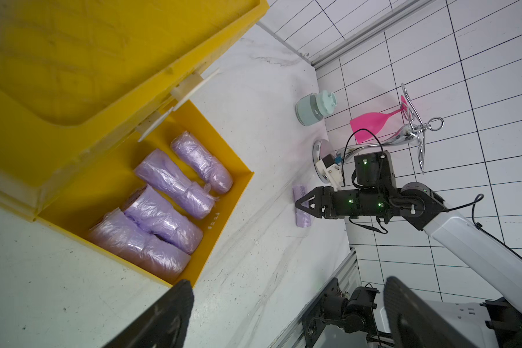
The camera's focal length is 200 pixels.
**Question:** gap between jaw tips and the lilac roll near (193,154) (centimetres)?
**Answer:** about 25 centimetres

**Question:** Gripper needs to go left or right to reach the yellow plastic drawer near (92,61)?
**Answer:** left

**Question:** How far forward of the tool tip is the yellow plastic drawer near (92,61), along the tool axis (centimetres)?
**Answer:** about 2 centimetres

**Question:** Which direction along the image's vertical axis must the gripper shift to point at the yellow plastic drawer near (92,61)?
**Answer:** up

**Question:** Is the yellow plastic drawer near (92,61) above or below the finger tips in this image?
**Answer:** above

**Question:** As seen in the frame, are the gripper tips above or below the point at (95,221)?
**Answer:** below

